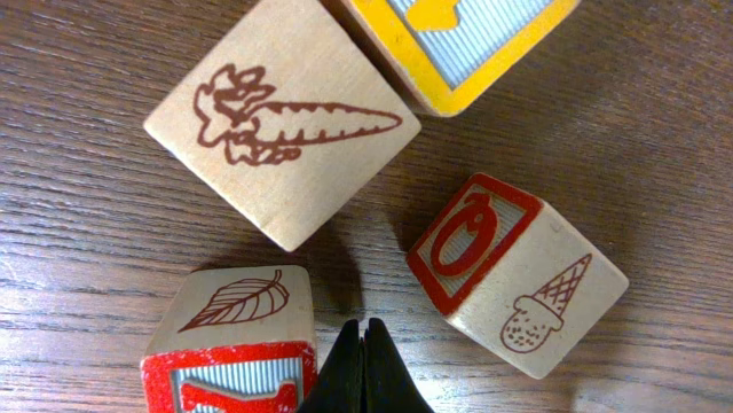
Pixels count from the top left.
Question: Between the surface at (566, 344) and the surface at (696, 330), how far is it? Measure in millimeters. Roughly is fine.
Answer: 91 millimetres

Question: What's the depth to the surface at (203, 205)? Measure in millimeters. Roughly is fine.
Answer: 86 millimetres

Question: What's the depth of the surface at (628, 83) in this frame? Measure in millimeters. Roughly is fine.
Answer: 98 millimetres

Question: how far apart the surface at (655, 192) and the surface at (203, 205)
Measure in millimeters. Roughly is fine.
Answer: 126 millimetres

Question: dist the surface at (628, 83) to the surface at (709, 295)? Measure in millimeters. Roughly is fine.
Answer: 84 millimetres

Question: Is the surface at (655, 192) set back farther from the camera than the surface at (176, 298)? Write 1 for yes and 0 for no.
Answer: 1

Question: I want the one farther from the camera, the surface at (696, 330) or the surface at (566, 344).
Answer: the surface at (696, 330)

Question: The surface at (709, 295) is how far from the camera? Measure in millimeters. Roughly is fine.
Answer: 126 millimetres

